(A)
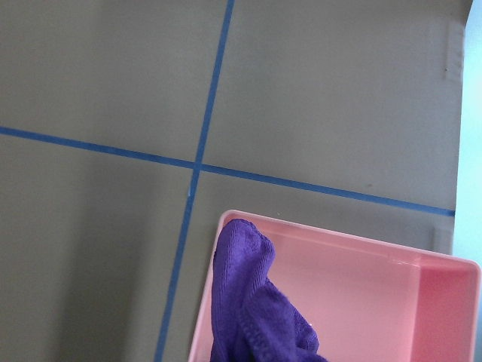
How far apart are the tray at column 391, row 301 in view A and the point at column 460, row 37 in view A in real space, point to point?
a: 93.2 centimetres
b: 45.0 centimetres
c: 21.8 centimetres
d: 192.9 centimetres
b: 45.0 centimetres
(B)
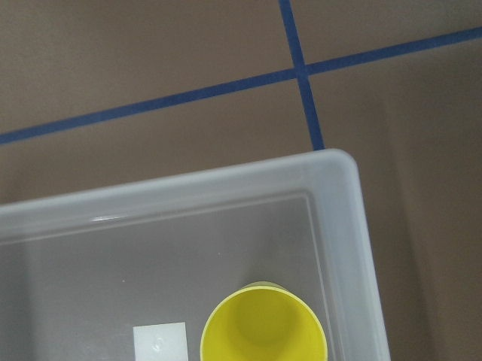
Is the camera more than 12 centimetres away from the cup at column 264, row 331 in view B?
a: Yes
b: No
a: Yes
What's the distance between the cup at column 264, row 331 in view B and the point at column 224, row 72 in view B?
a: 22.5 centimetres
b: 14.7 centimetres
a: 22.5 centimetres
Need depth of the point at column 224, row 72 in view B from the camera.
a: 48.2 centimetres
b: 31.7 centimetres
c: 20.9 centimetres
b: 31.7 centimetres
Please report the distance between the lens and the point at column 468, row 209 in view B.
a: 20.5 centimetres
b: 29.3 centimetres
b: 29.3 centimetres
